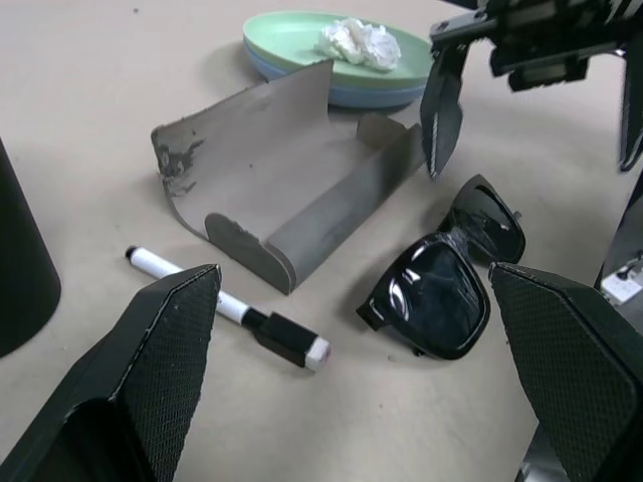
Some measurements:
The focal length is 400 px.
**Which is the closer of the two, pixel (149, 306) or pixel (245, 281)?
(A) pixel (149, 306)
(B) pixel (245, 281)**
A

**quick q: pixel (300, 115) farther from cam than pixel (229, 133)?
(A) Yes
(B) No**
A

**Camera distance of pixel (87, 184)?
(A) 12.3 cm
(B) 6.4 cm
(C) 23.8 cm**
C

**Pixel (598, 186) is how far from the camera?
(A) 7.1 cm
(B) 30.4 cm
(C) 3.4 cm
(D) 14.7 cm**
B

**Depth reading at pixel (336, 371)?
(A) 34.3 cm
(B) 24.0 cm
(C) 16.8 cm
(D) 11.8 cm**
C

